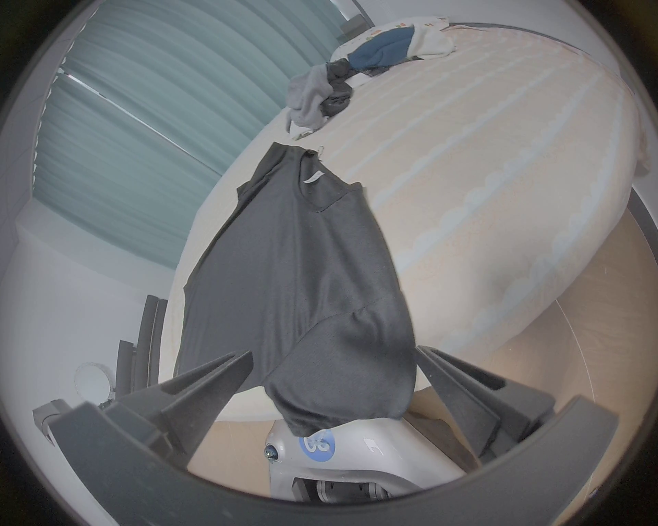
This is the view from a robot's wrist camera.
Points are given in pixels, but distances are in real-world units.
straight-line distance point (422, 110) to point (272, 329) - 36.7 cm
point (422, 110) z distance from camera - 19.3 cm
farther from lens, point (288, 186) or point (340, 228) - Point (288, 186)
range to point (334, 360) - 14.1 cm
